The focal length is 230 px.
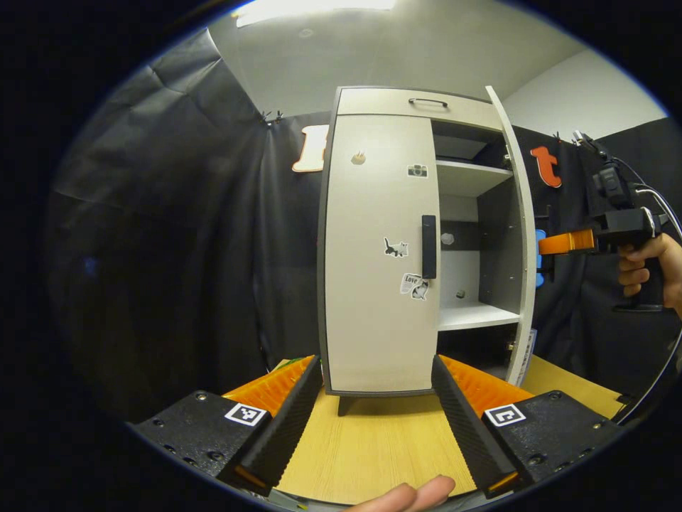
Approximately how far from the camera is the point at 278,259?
897 mm

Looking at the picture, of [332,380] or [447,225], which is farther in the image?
[447,225]

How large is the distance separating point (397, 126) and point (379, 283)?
0.43m

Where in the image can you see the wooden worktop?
(380,449)

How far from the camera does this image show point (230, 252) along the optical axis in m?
0.77

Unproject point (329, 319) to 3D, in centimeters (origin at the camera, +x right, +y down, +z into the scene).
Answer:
(-2.6, 15.0, 45.9)

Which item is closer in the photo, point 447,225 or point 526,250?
point 526,250

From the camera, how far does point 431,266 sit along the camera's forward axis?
40.7 cm

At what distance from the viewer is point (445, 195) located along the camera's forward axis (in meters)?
0.70

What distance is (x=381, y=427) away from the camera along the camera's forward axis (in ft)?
1.39

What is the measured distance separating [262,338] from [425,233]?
0.85m

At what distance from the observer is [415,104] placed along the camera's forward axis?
0.46m

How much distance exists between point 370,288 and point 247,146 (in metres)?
0.84

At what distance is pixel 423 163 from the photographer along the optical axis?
1.466 ft

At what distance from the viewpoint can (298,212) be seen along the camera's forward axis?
2.932 feet

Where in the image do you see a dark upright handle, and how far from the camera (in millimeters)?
(428, 247), 410 millimeters

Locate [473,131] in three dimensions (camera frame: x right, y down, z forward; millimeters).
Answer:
(352, -406, 466)

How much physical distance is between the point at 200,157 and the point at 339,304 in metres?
0.65

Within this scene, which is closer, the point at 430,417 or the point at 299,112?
the point at 430,417
